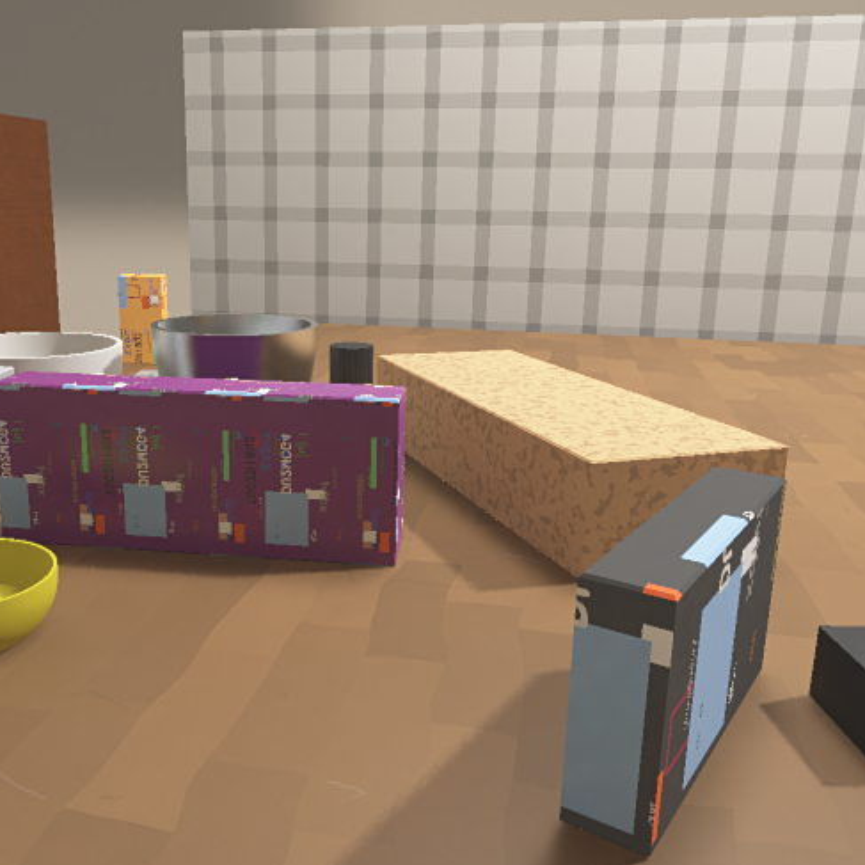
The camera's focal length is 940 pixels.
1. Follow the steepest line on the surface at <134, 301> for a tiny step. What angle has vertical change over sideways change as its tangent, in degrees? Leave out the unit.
90
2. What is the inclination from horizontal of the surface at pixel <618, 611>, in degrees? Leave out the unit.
90
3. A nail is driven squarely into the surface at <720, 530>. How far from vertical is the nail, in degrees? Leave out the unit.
1
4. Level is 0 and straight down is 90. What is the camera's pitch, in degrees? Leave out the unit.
14
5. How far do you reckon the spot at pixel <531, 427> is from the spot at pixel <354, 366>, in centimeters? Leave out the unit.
26.4
